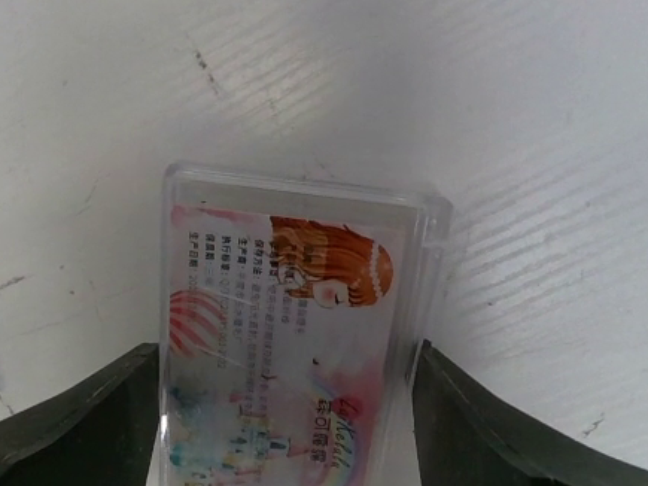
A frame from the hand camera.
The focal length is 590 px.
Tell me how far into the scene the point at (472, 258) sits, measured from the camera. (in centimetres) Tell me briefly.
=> The range from the camera to the point at (472, 258) is 14 centimetres.
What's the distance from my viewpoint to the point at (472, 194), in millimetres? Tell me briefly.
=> The point at (472, 194) lies at roughly 134 millimetres from the camera.
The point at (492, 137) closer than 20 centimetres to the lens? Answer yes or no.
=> Yes.
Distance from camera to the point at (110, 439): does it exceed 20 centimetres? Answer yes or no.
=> No.
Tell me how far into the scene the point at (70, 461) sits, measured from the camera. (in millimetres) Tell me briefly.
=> In camera coordinates, the point at (70, 461) has a depth of 87 millimetres.
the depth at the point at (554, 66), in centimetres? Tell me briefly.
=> The estimated depth of the point at (554, 66) from the camera is 13 centimetres.
